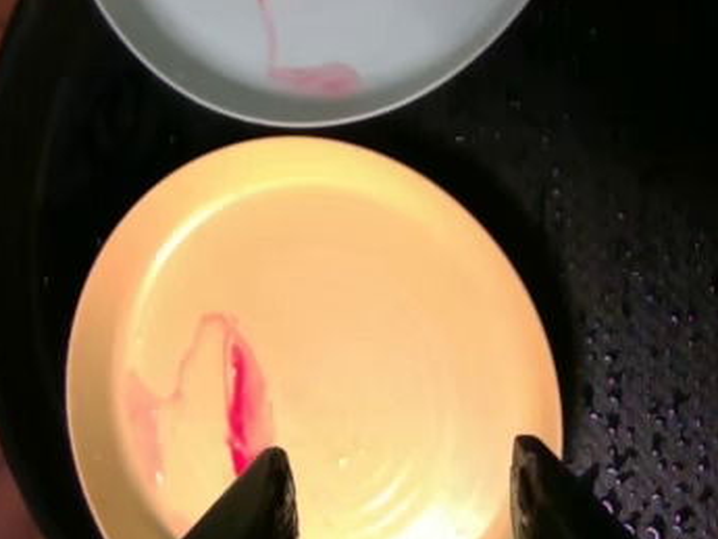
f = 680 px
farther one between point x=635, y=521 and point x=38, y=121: point x=38, y=121
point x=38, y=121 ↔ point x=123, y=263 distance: 7.9 centimetres
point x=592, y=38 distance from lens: 20.7 centimetres
